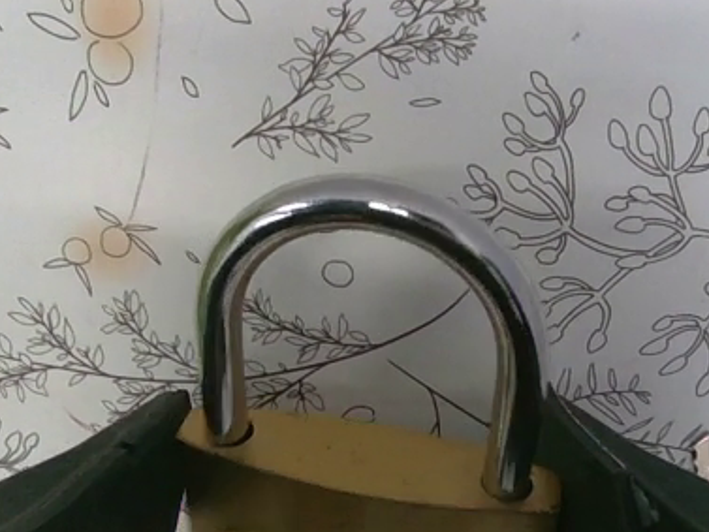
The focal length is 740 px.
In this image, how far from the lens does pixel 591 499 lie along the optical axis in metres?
0.11

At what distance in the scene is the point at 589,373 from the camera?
0.487 ft

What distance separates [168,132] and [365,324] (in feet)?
0.18

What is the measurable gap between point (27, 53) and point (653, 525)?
143mm

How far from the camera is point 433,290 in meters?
0.15

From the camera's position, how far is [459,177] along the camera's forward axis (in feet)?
0.48

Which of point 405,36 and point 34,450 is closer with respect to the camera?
point 405,36

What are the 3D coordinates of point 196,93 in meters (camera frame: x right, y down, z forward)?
(-0.032, -0.034, 0.150)

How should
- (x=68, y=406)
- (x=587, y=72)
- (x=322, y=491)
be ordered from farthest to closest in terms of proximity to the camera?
(x=68, y=406)
(x=587, y=72)
(x=322, y=491)

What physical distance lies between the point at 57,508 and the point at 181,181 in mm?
81

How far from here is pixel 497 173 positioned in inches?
5.73

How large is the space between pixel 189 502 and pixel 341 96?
0.272ft

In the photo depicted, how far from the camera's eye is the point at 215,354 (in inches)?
4.82

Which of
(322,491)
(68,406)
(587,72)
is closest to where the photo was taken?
(322,491)

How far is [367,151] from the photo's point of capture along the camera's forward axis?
5.82 inches

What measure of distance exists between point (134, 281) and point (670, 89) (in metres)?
0.11

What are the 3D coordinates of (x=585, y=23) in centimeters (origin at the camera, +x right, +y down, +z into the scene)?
(4.3, -4.5, 14.0)

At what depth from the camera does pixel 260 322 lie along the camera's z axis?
15.5 centimetres

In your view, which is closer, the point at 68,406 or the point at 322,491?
the point at 322,491

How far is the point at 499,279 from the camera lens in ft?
0.36

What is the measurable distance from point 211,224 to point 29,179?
0.04 m

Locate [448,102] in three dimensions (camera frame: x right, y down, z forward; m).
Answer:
(0.018, -0.031, 0.145)
